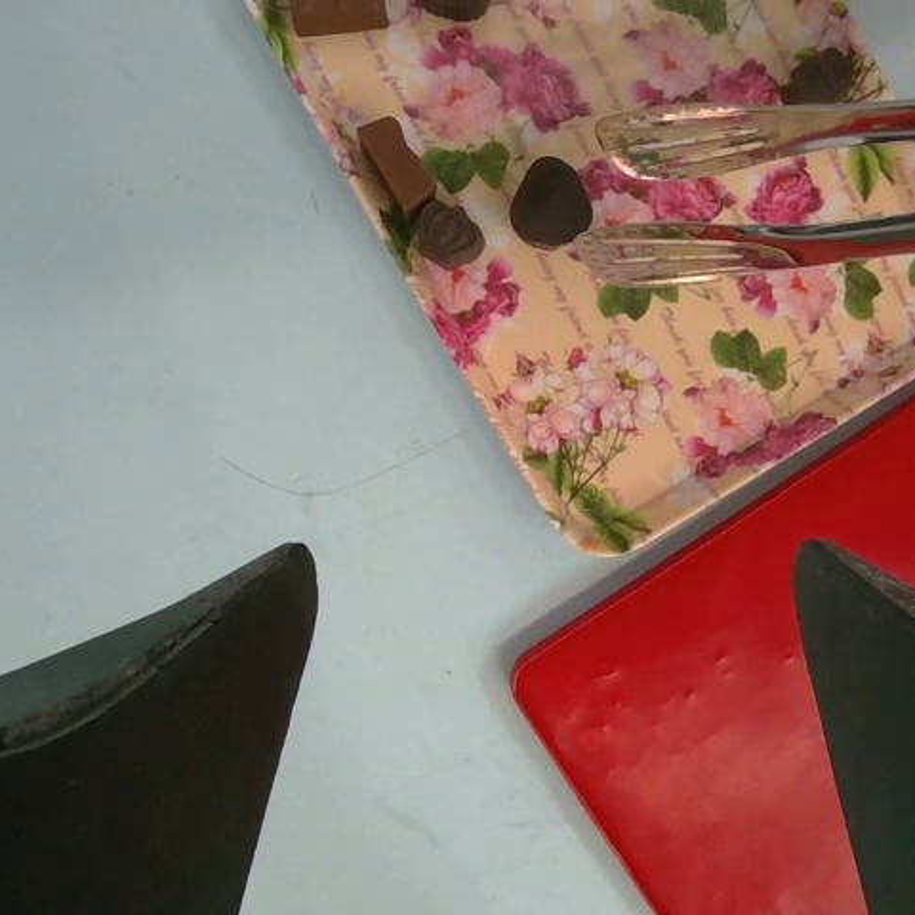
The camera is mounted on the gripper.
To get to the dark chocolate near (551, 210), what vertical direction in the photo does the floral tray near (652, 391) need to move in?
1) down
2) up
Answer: 2)
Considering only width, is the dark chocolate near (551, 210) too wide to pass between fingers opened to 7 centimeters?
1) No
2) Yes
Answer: 1)
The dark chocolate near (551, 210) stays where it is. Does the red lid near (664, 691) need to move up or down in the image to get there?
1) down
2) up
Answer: 2)
